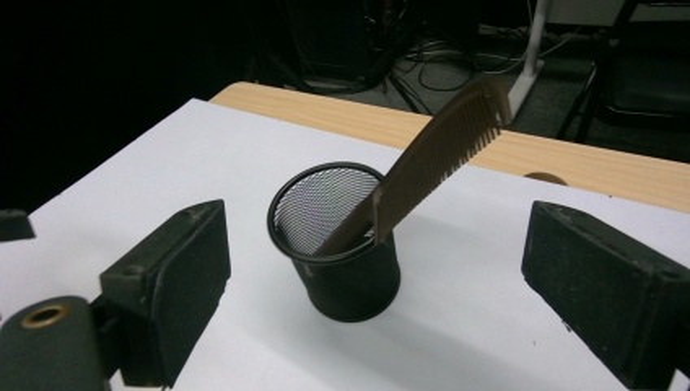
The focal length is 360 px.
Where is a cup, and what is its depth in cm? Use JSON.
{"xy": [350, 279], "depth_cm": 24.0}
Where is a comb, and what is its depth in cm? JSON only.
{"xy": [461, 129], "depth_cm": 16.9}
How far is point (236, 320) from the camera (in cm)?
30.6
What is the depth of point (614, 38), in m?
0.735
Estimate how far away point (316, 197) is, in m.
0.291
